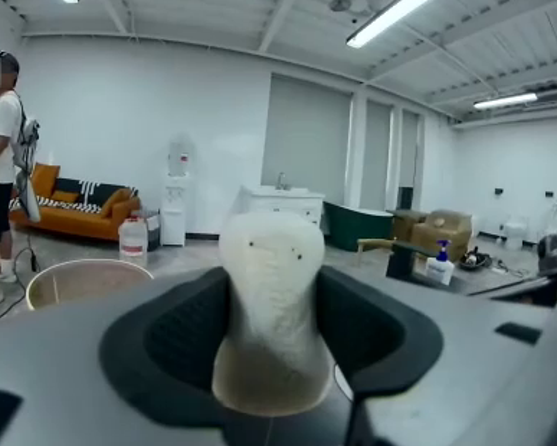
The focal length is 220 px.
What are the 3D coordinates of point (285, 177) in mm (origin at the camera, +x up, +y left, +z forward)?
(642, -106, 3037)

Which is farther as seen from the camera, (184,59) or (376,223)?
(376,223)

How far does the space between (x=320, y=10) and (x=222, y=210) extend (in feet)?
8.74

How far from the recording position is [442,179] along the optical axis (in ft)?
13.20

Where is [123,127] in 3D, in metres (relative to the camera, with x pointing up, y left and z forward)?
(1.087, 1.946, 2.119)

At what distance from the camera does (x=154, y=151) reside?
2.33 metres

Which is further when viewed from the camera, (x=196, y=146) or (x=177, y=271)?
(x=196, y=146)

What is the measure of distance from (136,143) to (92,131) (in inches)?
24.19

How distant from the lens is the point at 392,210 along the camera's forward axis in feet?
11.80

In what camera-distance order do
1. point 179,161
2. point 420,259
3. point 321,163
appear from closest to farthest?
point 179,161, point 420,259, point 321,163

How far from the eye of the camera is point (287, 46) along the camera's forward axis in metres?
2.27

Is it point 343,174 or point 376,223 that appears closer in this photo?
point 376,223

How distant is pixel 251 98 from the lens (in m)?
2.53

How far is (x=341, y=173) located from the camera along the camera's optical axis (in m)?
3.37

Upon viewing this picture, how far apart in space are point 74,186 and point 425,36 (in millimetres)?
4473

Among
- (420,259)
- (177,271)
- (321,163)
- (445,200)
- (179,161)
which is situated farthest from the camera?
(445,200)

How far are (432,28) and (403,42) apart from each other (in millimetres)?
451

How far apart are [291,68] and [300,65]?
0.16 m

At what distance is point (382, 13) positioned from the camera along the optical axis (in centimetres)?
116.7

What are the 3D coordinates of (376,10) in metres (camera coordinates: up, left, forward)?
(1.872, -0.957, 1.268)

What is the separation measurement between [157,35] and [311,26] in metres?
1.96

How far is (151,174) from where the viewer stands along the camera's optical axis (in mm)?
2398

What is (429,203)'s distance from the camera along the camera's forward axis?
4019mm
